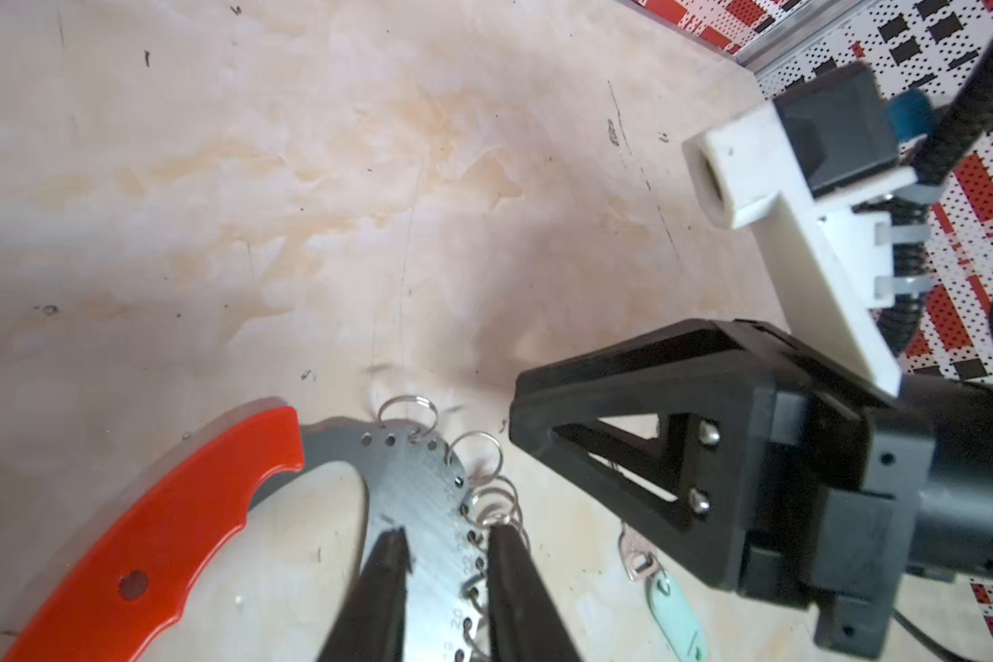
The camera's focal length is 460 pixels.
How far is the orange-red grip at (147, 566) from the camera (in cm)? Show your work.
Physical size ≈ 2.7 cm
Opposite edges: (106, 533), (186, 598)
Size in pixels = √((186 − 106)² + (598 − 533)²) = 103 px
Depth = focal length × physical size ÷ size in pixels = 460 × 2.7 ÷ 103 = 12.1 cm
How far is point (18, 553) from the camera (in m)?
0.118
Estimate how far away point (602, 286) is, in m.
0.285
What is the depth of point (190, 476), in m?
0.140
